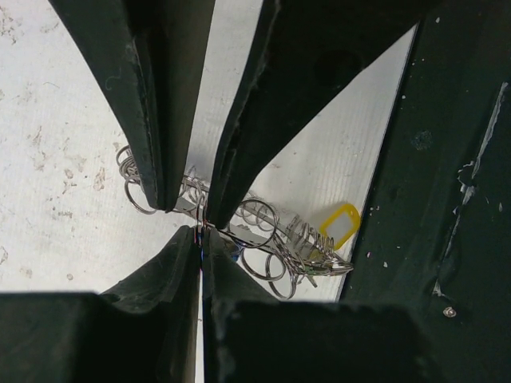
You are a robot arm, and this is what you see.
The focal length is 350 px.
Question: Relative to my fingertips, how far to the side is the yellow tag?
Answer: It's 4.2 inches to the right.

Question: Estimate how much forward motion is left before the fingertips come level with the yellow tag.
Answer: The yellow tag: 3.0 inches.

